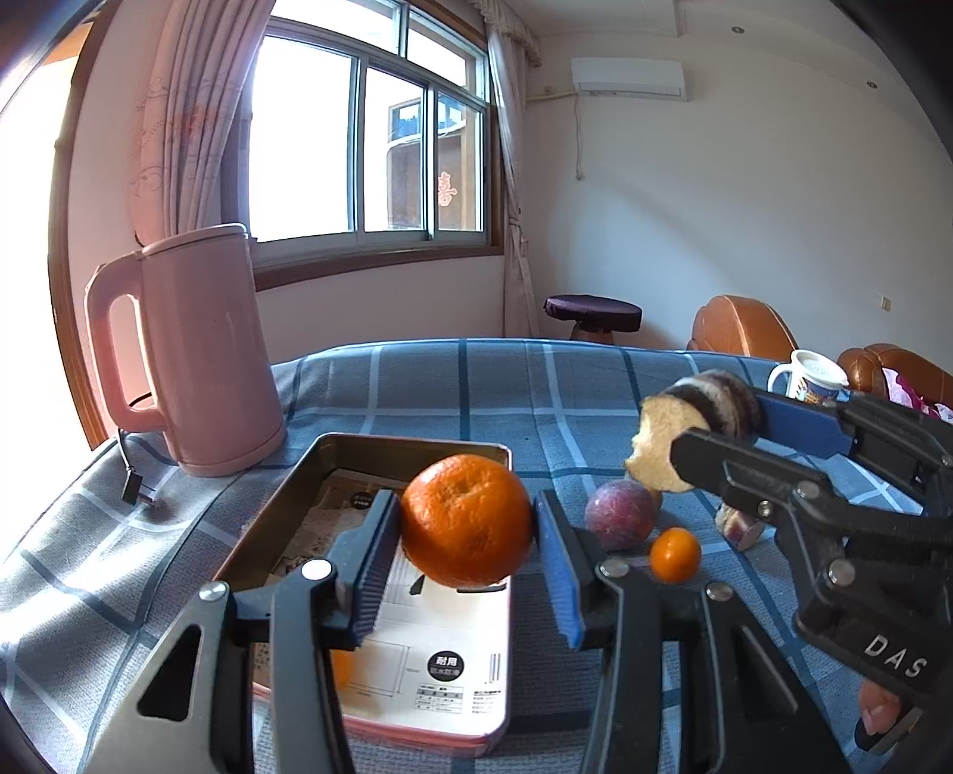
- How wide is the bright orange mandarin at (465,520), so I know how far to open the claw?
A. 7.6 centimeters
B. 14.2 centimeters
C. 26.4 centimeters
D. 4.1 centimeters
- D. 4.1 centimeters
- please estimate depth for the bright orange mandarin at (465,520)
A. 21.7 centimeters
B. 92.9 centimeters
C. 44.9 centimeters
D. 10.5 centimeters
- D. 10.5 centimeters
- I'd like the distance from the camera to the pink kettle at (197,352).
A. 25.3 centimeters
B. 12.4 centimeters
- A. 25.3 centimeters
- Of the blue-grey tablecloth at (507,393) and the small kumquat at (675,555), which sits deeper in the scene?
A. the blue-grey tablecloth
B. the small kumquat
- A. the blue-grey tablecloth
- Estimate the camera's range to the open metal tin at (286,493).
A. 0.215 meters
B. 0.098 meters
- A. 0.215 meters
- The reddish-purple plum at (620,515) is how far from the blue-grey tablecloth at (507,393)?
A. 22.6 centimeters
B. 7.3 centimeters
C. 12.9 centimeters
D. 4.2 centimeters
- A. 22.6 centimeters
